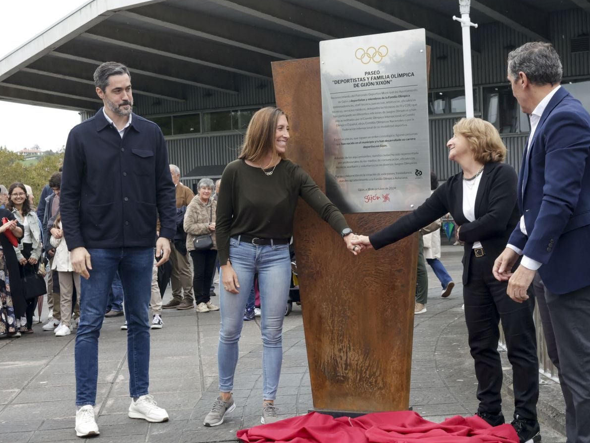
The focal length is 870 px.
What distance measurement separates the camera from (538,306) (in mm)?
4240

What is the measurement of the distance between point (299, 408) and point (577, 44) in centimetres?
2438

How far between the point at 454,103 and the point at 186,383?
2457cm

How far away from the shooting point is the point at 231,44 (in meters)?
27.0

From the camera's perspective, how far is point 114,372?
7.04 m

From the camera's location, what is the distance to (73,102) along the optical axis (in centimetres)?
3656

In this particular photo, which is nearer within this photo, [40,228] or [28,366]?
[28,366]

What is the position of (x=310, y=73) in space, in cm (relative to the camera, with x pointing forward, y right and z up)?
(516, 9, 87)

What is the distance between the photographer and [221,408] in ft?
16.8

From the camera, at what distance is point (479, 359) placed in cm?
467

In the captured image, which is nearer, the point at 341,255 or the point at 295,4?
the point at 341,255

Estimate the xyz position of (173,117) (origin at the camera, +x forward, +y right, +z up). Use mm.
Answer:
(36563, -5050, 4304)

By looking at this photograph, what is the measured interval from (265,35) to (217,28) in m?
2.17

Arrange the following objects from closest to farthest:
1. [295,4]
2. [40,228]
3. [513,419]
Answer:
1. [513,419]
2. [40,228]
3. [295,4]

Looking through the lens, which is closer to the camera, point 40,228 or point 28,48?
point 40,228

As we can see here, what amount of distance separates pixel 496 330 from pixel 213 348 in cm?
400

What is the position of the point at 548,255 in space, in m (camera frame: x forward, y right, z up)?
(3.44, 1.02, -0.13)

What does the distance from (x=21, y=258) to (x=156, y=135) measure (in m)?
4.84

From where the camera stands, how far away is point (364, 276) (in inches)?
203

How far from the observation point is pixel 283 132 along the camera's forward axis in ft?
16.2

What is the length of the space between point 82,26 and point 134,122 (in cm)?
2001

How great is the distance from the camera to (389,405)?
5127mm

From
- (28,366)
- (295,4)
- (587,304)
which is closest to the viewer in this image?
(587,304)
